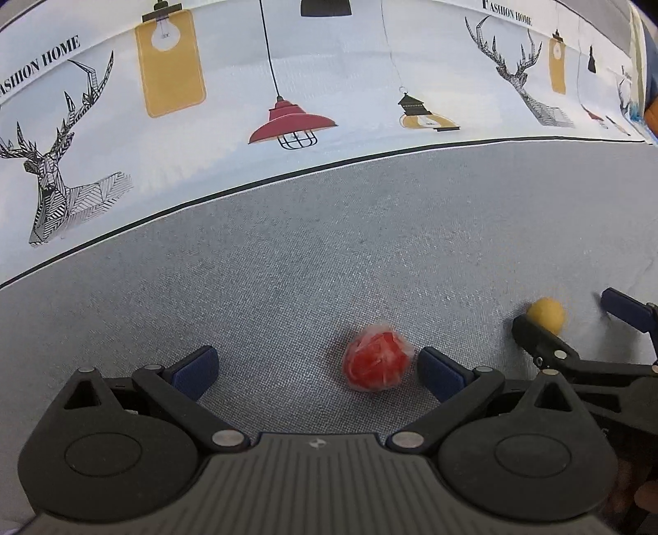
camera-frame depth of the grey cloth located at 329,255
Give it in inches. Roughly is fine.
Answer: 7 inches
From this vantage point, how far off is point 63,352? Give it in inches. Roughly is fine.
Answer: 5 inches
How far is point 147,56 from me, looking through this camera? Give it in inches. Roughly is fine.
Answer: 8 inches
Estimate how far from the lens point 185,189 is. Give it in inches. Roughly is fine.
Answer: 8 inches
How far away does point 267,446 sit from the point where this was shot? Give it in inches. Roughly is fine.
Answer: 2 inches
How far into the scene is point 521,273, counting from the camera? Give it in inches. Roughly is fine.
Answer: 7 inches
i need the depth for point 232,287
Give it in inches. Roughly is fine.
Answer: 7 inches
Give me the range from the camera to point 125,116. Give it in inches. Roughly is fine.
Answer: 9 inches
